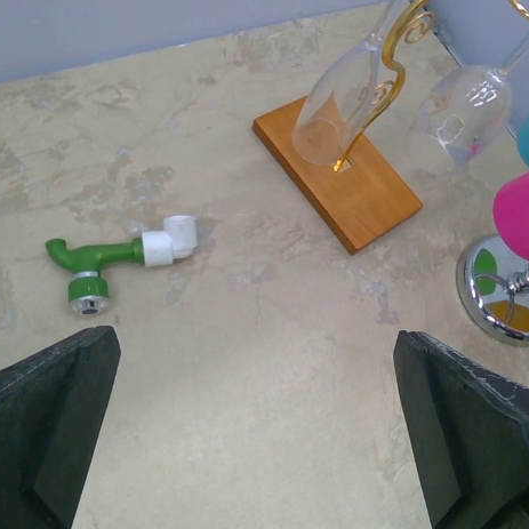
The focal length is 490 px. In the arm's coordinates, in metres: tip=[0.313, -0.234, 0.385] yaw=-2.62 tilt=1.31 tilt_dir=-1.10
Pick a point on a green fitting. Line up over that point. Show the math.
Green fitting: pixel (113, 258)
Going straight down, the gripper lands at: (190, 453)
Error right in the picture ≈ -0.094 m
Error up in the picture ≈ 0.183 m
Picture right, in the arm's axes = (cos(yaw), sin(yaw)) = (cos(-2.62), sin(-2.62)) = (-0.867, -0.498)
Picture up, in the arm's axes = (-sin(yaw), cos(yaw)) = (0.498, -0.867)
Move = error right × picture right + error up × picture up = -0.094 × (-0.867, -0.498) + 0.183 × (0.498, -0.867) = (0.173, -0.112) m
New position = tip + move = (0.313, -0.234) + (0.173, -0.112) = (0.486, -0.346) m
Length of the move = √(0.173² + (-0.112)²) = 0.206 m
Lined up before the move (within 0.02 m)? 0.206 ≥ 0.02, so no
